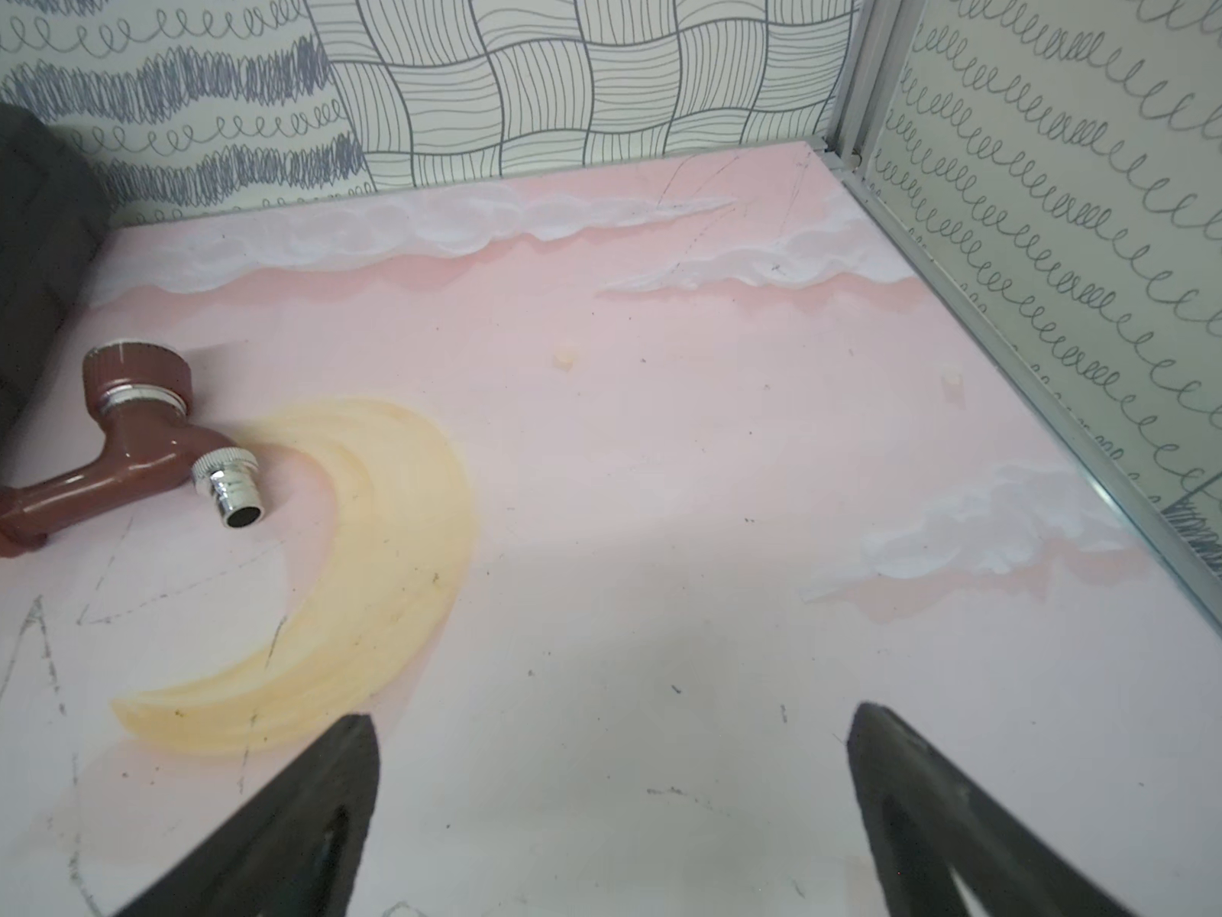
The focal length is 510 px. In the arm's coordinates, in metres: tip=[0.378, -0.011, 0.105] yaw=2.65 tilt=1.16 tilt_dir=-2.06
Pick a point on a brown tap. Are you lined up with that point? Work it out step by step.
Brown tap: at (160, 450)
Where the gripper would land if lowered vertically: (615, 809)
Gap right in the image ≈ -0.194 m
Gap up in the image ≈ 0.115 m
Image right, in the arm's axes = (cos(yaw), sin(yaw)) = (cos(2.65), sin(2.65)) = (-0.882, 0.472)
Image up, in the arm's axes = (-sin(yaw), cos(yaw)) = (-0.472, -0.882)
Move = gap right × image right + gap up × image up = -0.194 × (-0.882, 0.472) + 0.115 × (-0.472, -0.882) = (0.117, -0.193) m
Goal = tip + move = (0.378, -0.011) + (0.117, -0.193) = (0.495, -0.204) m
Length of the move = √(0.117² + (-0.193)²) = 0.226 m
Lined up (within 0.02 m)? 0.226 ≥ 0.02, so no
